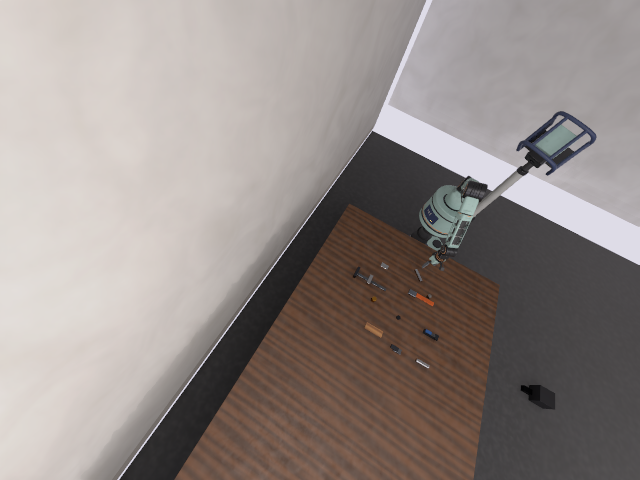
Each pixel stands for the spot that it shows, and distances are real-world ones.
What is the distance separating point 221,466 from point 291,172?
1.597 meters

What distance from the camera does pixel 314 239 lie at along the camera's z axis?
280.1cm

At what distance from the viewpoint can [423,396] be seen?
151.5 centimetres

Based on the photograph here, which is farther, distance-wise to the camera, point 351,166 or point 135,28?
point 351,166

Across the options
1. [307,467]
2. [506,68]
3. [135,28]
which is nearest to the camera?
[135,28]

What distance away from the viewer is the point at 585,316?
2936 mm

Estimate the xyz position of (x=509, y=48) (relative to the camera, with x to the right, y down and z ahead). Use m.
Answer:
(2.365, -2.390, 3.189)

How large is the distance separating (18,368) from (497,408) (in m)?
3.082

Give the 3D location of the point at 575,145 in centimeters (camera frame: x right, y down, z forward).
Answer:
(357.9, -132.4, 357.9)

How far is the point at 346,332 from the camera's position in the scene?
161.9cm

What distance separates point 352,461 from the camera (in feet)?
4.282

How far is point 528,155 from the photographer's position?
4.494 feet

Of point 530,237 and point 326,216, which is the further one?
point 530,237

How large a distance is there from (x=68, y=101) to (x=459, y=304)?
215.0 cm

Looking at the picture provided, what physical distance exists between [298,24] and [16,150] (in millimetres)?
911

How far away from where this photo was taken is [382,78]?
2702mm

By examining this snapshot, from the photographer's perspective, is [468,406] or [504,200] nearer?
[468,406]

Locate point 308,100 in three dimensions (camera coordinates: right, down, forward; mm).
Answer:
(-60, -725, 1327)

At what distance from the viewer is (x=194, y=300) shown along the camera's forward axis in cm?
132.0

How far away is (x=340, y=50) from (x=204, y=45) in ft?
3.272

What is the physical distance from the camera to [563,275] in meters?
3.183

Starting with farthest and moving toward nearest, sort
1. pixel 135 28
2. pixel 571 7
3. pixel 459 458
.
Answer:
pixel 571 7, pixel 459 458, pixel 135 28

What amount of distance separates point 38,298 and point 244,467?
118.5cm
